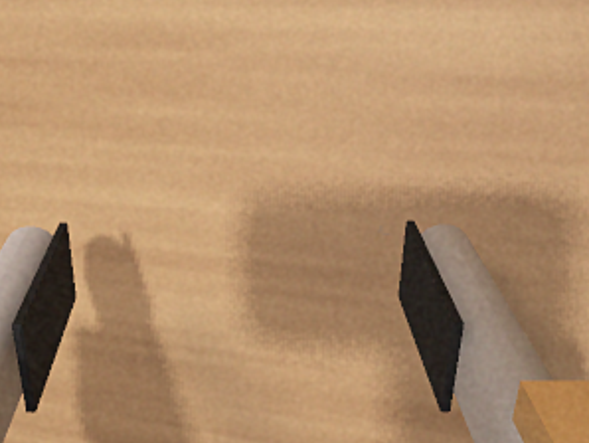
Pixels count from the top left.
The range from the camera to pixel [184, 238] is 149 mm.
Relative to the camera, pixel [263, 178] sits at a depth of 142 mm.
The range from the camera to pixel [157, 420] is 162 mm.
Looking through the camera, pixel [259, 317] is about 150 mm away.
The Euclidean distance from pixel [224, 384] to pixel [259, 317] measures 18 mm.
